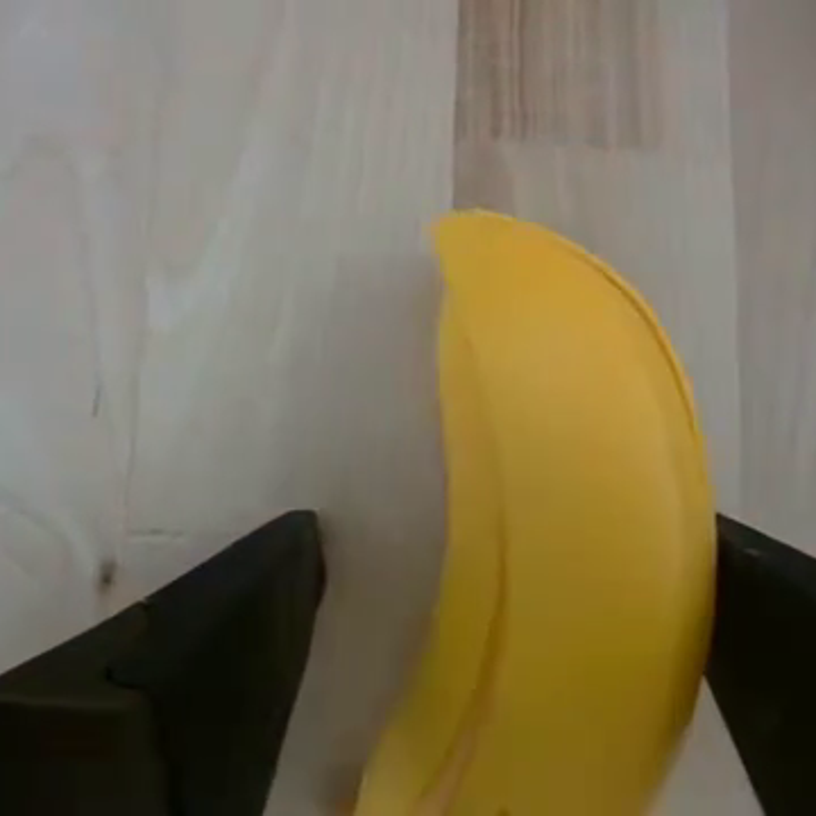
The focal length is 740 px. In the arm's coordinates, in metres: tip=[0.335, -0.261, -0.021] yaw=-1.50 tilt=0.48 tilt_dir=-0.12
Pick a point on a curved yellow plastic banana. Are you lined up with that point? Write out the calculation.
Curved yellow plastic banana: at (561, 522)
Spot straight below the gripper: (478, 543)
Offset right in the image: about 0.006 m
Offset up in the image: about 0.003 m
Image right, in the arm's axes = (cos(yaw), sin(yaw)) = (cos(-1.50), sin(-1.50)) = (0.071, -0.997)
Image up, in the arm's axes = (-sin(yaw), cos(yaw)) = (0.997, 0.071)
Move = offset right * image right + offset up * image up = 0.006 * (0.071, -0.997) + 0.003 * (0.997, 0.071) = (0.003, -0.006) m
Goal = tip + move = (0.335, -0.261) + (0.003, -0.006) = (0.338, -0.267) m
Distance to move = sqrt(0.003^2 + (-0.006)^2) = 0.007 m
Lined up (within 0.02 m)? 0.007 < 0.02, so yes
